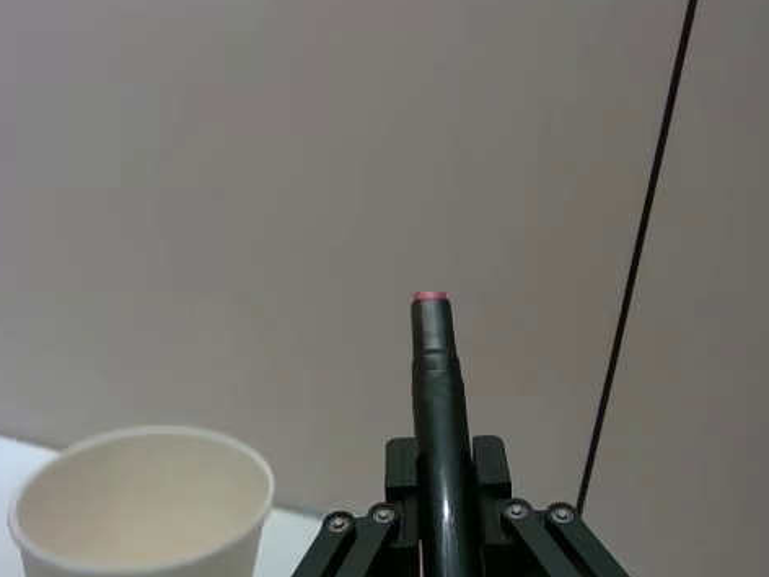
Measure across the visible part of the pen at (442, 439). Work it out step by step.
True size ≈ 1.2 cm
Edges: (417, 441), (468, 438)
Size in the image = √((468 − 417)² + (441 − 438)²) = 51 px
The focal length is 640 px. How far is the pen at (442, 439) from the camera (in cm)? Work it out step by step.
Distance = focal length × true size ÷ size in the image = 640 × 1.2 ÷ 51 = 15.1 cm
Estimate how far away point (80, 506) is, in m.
0.256
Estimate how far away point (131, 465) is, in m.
0.278
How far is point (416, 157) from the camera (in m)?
0.348
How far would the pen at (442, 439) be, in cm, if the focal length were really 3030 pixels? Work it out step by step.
Distance = focal length × true size ÷ size in the image = 3030 × 1.2 ÷ 51 = 71.3 cm
